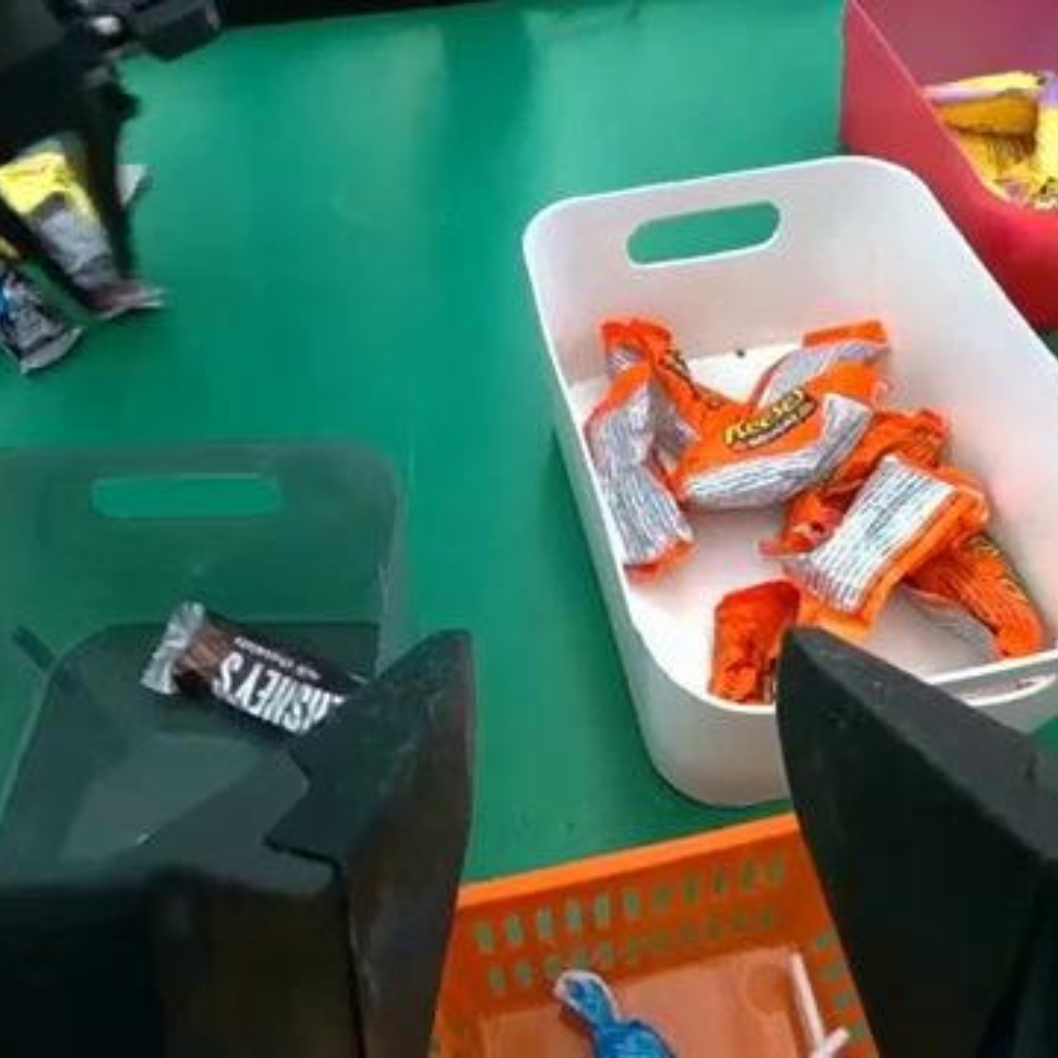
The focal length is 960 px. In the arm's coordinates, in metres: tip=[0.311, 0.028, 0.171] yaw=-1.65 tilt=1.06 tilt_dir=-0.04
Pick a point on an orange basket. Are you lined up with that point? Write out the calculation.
Orange basket: at (683, 915)
Going straight down, the gripper lands at: (618, 1022)
Offset right in the picture ~ 0.017 m
Offset up in the picture ~ 0.018 m
Picture right, in the arm's axes = (cos(yaw), sin(yaw)) = (cos(-1.65), sin(-1.65)) = (-0.079, -0.997)
Picture up, in the arm's axes = (-sin(yaw), cos(yaw)) = (0.997, -0.079)
Move = offset right * picture right + offset up * picture up = 0.017 * (-0.079, -0.997) + 0.018 * (0.997, -0.079) = (0.017, -0.018) m
New position = tip + move = (0.311, 0.028) + (0.017, -0.018) = (0.328, 0.010) m
Length of the move = sqrt(0.017**2 + (-0.018)**2) = 0.025 m
Lined up (within 0.02 m)? 0.025 >= 0.02, so no
